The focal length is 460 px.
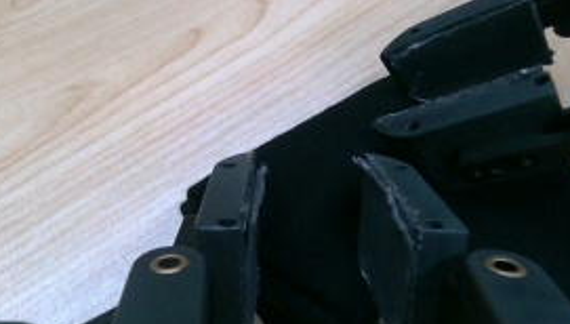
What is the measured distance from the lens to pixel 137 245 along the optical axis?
0.129 m

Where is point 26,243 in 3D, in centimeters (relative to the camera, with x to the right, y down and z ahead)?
(-7.4, 2.3, 12.6)

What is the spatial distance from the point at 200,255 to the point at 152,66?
11.4 cm

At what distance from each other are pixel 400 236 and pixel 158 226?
3.15 inches

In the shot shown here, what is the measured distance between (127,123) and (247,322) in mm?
96

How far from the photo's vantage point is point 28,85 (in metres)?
0.157

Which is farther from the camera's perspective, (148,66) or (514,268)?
(148,66)

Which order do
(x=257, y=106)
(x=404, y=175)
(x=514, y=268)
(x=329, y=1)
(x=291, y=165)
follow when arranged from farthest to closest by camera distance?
(x=329, y=1), (x=257, y=106), (x=291, y=165), (x=404, y=175), (x=514, y=268)

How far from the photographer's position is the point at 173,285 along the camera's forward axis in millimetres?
64

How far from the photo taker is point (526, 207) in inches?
3.89

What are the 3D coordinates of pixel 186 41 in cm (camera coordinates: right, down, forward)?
(-3.9, -4.7, 17.6)

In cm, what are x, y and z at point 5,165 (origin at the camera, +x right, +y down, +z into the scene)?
(-8.8, 0.1, 13.9)

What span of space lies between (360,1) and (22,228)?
0.157 metres

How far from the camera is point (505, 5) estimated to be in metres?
0.120

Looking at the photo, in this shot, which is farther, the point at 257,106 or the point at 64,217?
the point at 257,106

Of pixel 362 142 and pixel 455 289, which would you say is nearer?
pixel 455 289

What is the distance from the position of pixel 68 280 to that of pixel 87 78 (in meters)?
0.075

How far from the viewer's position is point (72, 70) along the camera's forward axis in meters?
0.162

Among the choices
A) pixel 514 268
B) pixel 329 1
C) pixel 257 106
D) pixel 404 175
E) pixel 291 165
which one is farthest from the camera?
pixel 329 1

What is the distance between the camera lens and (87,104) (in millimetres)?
155

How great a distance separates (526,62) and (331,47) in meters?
0.074

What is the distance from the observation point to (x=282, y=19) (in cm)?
18.8

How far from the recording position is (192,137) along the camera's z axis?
0.151 m
